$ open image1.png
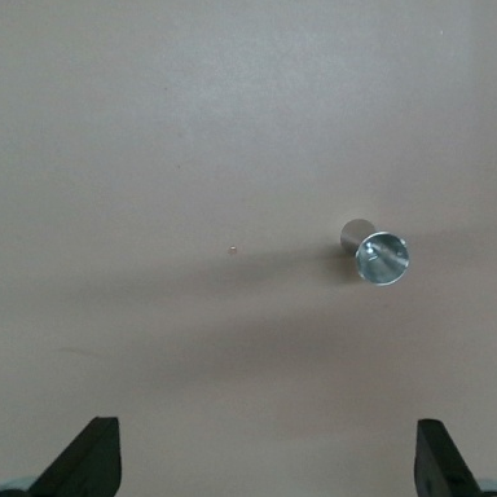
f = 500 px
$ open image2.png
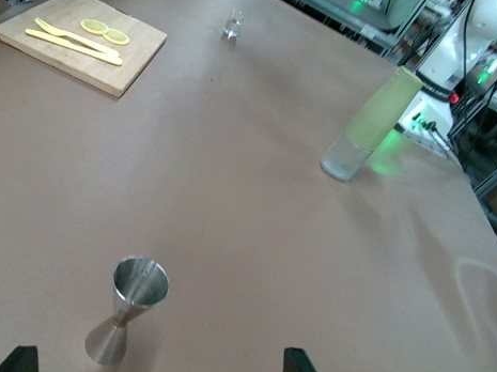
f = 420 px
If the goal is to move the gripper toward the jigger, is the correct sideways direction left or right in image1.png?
Right.
